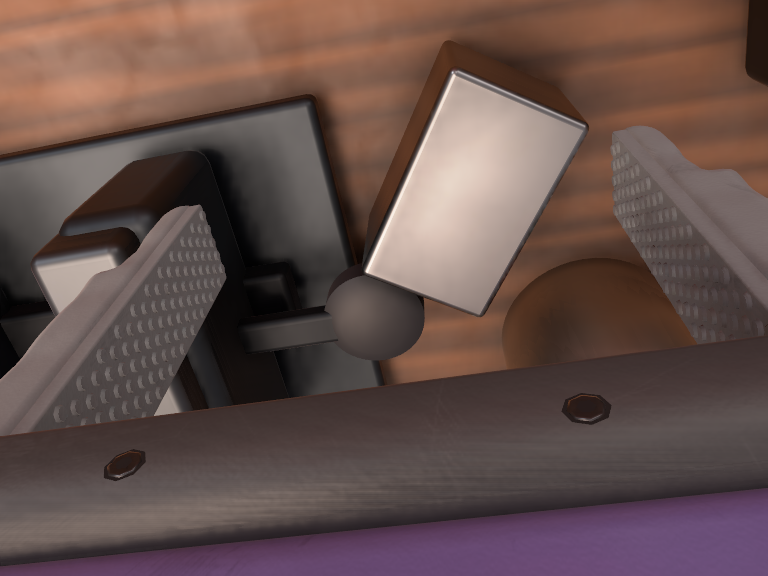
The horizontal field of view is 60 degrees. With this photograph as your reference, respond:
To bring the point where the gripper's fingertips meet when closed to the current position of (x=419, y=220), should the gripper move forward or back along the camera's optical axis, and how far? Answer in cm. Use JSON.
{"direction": "forward", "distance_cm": 7.5}

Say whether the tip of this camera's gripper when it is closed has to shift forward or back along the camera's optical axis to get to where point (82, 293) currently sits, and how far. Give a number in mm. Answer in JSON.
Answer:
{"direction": "back", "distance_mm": 37}

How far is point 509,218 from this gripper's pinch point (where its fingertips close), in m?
0.085

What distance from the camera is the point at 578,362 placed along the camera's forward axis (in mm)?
74

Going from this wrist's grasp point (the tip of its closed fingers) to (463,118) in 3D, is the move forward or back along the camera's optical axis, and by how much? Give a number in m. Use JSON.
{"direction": "forward", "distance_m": 0.055}

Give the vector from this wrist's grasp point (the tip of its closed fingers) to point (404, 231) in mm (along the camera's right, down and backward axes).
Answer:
(2, 0, -78)

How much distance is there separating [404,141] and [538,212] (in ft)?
0.224

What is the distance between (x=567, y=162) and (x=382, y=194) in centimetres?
8.5

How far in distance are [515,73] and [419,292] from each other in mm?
98

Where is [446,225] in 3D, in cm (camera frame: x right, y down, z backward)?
(2.4, -2.4, -26.0)

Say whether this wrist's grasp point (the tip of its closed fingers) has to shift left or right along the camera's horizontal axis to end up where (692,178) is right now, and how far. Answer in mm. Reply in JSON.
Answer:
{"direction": "right", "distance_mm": 56}

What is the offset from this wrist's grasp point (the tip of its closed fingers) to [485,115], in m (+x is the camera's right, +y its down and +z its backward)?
(0.030, -0.040, -0.054)

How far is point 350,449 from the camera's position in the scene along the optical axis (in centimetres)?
6.9

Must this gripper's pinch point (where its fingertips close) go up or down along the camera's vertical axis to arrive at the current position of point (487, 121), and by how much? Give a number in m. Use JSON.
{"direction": "up", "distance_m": 0.038}

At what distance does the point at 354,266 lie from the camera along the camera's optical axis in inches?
11.50

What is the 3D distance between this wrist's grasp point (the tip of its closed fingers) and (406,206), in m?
0.073

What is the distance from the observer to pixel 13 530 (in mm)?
69

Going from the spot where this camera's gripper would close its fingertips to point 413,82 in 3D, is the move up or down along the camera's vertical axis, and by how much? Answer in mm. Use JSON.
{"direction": "up", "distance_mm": 68}

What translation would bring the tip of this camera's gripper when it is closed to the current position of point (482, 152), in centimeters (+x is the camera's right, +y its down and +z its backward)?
(3.0, -2.8, -6.1)

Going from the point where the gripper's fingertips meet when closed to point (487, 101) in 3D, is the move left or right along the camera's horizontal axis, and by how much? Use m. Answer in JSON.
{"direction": "right", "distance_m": 0.031}
